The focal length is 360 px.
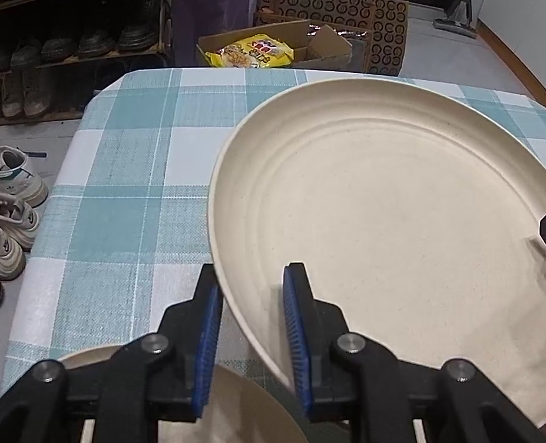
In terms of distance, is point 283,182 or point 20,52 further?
point 20,52

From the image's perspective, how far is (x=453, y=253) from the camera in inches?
6.17

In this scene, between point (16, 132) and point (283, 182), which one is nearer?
point (283, 182)

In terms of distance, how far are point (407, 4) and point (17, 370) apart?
4.182 ft

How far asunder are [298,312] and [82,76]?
1175 mm

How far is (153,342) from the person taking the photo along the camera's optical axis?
0.256ft

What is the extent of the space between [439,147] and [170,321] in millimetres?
174

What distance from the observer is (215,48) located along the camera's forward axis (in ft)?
2.407

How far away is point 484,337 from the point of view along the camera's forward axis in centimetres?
13.2

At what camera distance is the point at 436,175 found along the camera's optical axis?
181 mm

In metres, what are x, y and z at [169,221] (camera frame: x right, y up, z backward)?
(-0.083, -0.001, -0.282)

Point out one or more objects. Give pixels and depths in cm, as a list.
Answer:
- cream plate (399, 237): 15.8 cm

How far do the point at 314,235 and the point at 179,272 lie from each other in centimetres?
13.8

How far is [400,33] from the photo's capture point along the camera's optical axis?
1.015 m

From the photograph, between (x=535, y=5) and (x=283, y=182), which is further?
(x=535, y=5)

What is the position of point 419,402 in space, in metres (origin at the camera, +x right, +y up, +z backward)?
(0.032, -0.040, -0.068)

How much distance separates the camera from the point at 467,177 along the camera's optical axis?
7.19 inches

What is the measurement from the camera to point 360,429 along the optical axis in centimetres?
5.8
